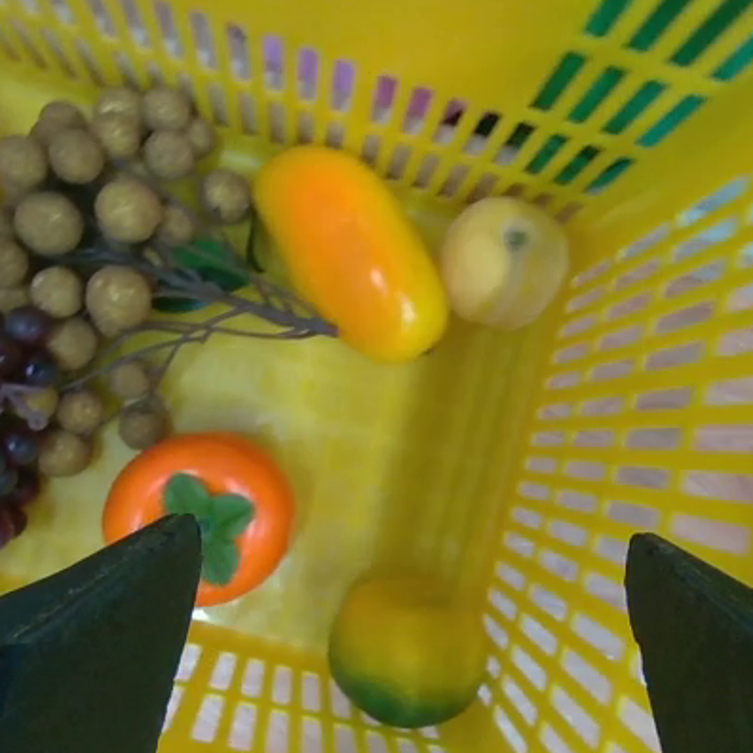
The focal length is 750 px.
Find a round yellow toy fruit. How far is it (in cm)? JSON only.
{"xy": [407, 649], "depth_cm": 33.0}
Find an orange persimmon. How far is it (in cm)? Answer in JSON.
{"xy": [225, 463], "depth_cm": 33.7}
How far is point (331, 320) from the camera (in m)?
0.352
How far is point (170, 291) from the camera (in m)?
0.345
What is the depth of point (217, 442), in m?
0.344
